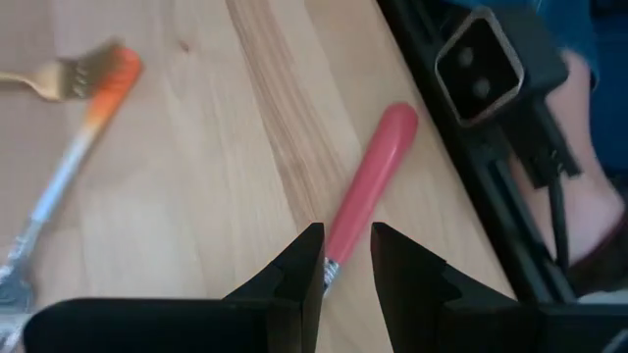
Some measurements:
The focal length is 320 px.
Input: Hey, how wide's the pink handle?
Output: about 1.6 cm
